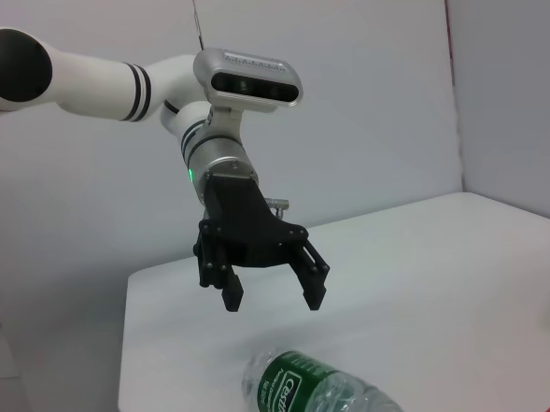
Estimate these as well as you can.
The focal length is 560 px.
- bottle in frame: true
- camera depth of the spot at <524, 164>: 83.2 cm
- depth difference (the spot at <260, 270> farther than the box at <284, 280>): not in frame
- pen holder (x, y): not found
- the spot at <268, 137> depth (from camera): 91.1 cm
